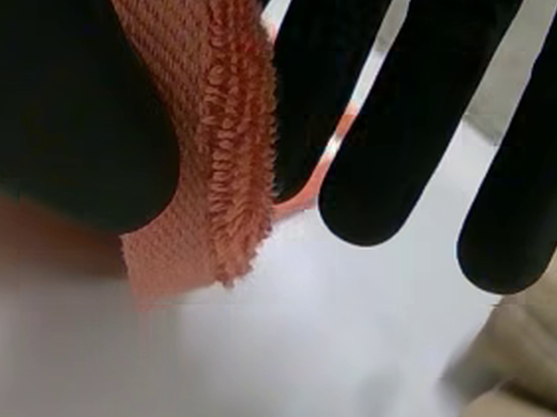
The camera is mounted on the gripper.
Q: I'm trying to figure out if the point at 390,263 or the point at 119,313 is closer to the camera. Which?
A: the point at 119,313
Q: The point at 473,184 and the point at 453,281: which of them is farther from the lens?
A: the point at 473,184
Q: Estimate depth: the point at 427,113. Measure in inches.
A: 5.1 inches
